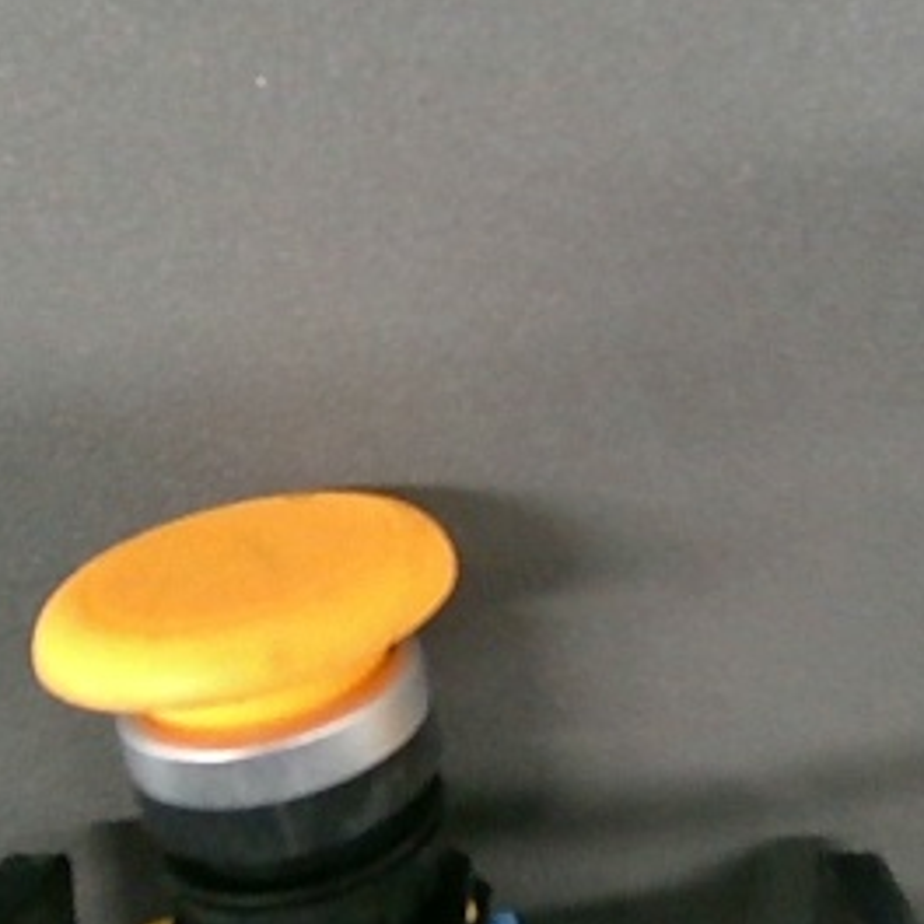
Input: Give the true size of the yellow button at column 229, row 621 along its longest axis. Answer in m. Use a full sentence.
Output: Tip to tip, the yellow button at column 229, row 621 measures about 0.040m.
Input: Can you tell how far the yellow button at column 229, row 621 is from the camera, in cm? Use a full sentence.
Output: The yellow button at column 229, row 621 has a depth from the camera of 12.3cm.
